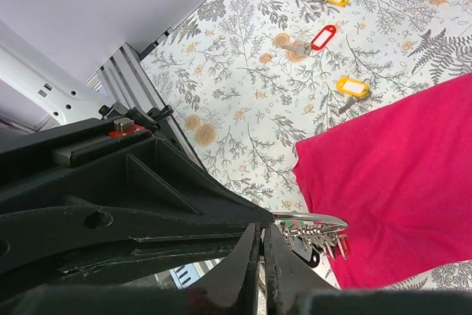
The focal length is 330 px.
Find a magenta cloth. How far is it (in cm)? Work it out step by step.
Position in the image: (426, 175)
Edge pixels: (408, 97), (464, 259)
Apparent size = √((464 − 408)² + (259 − 97)²) = 171 px
Real size ≈ 21.1 cm
Distance from the camera = focal length × real size ÷ apparent size = 330 × 21.1 ÷ 171 = 40.7 cm
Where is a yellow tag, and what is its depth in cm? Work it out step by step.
Position in the image: (349, 86)
Edge pixels: (337, 83), (368, 91)
Apparent size = √((368 − 337)² + (91 − 83)²) = 32 px
Real size ≈ 4.8 cm
Distance from the camera = focal length × real size ÷ apparent size = 330 × 4.8 ÷ 32 = 49.5 cm
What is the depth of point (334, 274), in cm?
40.8
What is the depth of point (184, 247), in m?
0.153
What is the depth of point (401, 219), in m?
0.389
